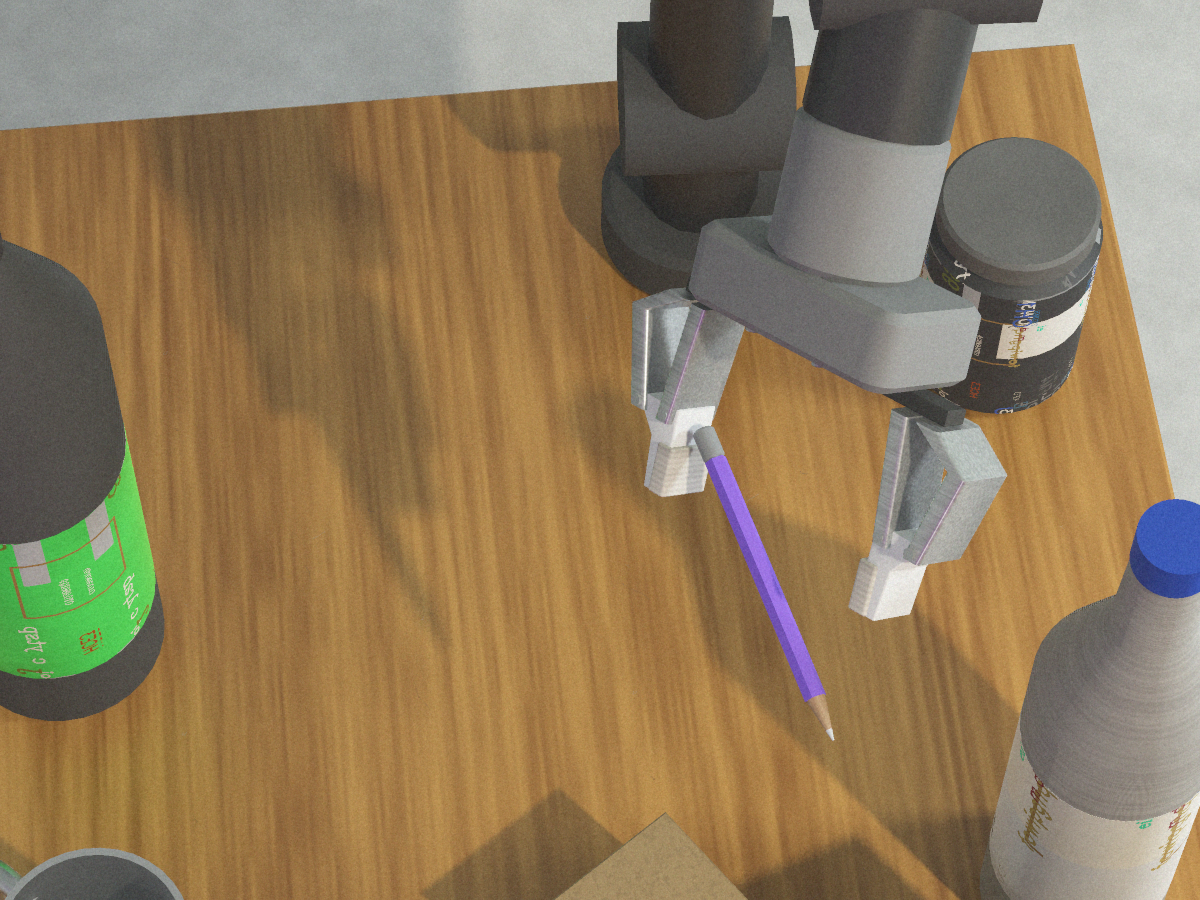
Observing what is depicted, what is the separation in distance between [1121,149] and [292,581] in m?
1.175

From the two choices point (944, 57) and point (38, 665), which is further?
point (38, 665)

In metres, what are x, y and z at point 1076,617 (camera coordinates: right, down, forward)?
(0.177, 0.062, 1.277)

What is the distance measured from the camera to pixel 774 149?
150.6 centimetres

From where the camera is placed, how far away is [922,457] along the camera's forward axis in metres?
1.199

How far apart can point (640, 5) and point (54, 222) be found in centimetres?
105.0

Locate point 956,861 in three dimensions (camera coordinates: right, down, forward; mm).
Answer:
(150, 174, 1451)

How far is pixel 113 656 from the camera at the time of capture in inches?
57.19

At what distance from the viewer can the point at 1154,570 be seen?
3.881 feet

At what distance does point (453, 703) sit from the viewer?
148.7 cm

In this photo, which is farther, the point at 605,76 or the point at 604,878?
the point at 605,76

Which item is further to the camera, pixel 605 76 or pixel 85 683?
pixel 605 76

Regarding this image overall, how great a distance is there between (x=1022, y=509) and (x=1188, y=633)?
1.050 ft

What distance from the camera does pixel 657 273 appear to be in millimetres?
1574

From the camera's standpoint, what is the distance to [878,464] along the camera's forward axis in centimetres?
155.0

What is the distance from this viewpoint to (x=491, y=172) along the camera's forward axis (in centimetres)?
163.1

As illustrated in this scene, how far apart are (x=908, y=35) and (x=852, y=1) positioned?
0.023 meters
